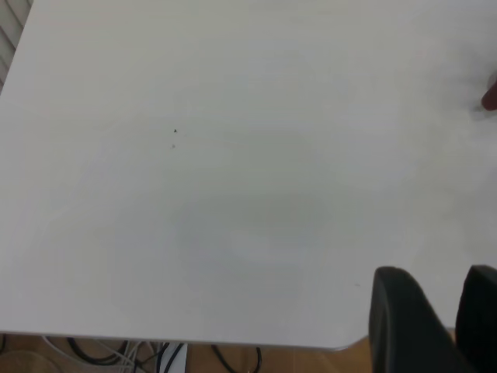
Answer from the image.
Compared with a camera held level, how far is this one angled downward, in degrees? Roughly 62°.
